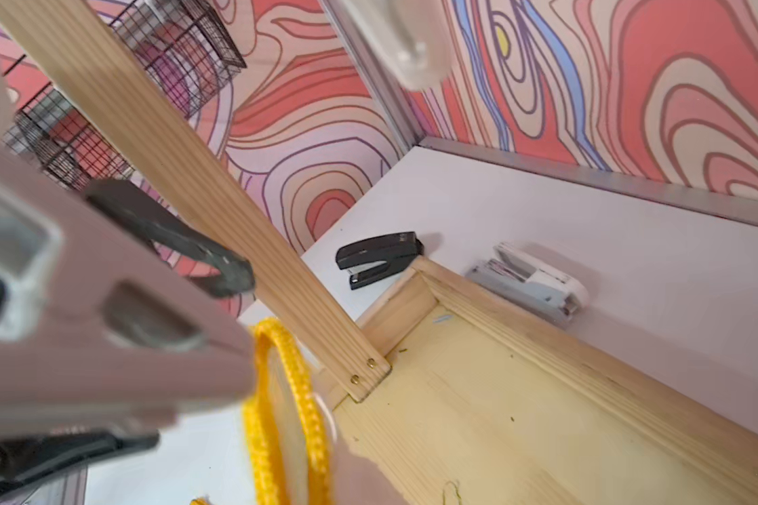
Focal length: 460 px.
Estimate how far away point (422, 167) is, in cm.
68.5
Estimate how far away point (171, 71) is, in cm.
63.4
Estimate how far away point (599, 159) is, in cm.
48.1
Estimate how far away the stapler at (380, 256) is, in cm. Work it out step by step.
Physical size ≈ 9.7 cm
Edges: (344, 269), (421, 242)
Size in the image = √((421 - 344)² + (269 - 242)²) = 82 px
Depth = focal length · physical size / size in the image = 460 · 9.7 / 82 = 54.4 cm
